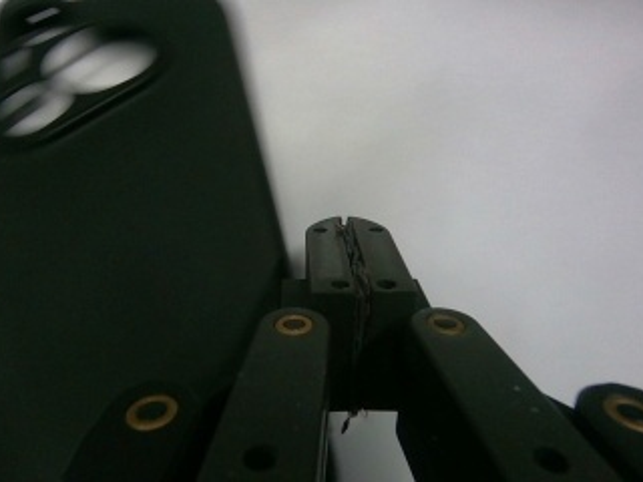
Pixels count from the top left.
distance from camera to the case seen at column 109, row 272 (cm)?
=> 9.7
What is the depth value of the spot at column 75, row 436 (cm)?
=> 8.2
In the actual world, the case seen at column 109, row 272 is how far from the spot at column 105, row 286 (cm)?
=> 0.3
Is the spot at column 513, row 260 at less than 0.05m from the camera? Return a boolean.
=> False
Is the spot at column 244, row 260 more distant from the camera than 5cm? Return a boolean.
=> True
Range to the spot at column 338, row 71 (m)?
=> 0.150
